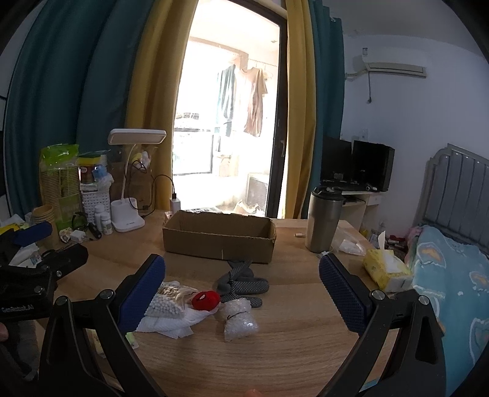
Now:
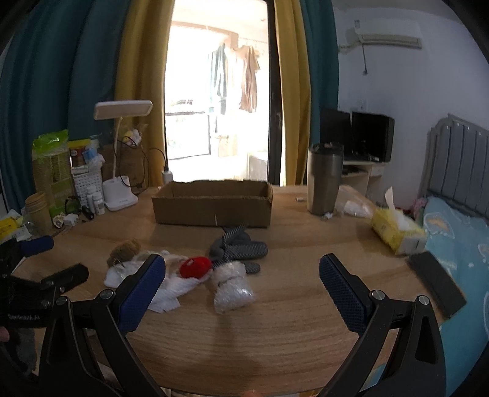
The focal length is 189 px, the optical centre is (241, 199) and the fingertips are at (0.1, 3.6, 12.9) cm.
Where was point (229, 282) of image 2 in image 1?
[238, 316]
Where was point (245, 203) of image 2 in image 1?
[251, 242]
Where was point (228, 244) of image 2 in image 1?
[235, 280]
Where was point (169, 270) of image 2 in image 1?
[182, 301]
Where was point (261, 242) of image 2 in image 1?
[263, 279]
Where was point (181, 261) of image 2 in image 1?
[192, 293]
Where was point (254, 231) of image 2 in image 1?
[256, 267]
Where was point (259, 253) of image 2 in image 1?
[262, 288]
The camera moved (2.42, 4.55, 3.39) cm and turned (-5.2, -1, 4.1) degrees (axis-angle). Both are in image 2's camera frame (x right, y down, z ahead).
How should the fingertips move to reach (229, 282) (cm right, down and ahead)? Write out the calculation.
Same point in image 1: (238, 316)
Lens distortion: large, but it mostly cancels out here
Corrected for the turn = (238, 316) rotated by (5.2, 1, -4.1) degrees = (249, 293)
Shift in x = 249 − 229 = 20 px
Pixels from centre = 249 − 241 = 8 px
Depth = (focal length × move right − pixels from centre × move ahead) / shift = (189 × 2.42 − 8 × 3.39) / 20 = (457.38 − 27.12) / 20 = 430.26 / 20 = 21.5 cm
Right of the camera ≈ -1.4 cm
Down from the camera ≈ 10.1 cm
Offset = (right, down, depth) − fingertips = (-1.4, 10.1, 21.5) − (0.1, 3.6, 12.9) = (-1.5, 6.5, 8.6) cm
Between the fingers? no
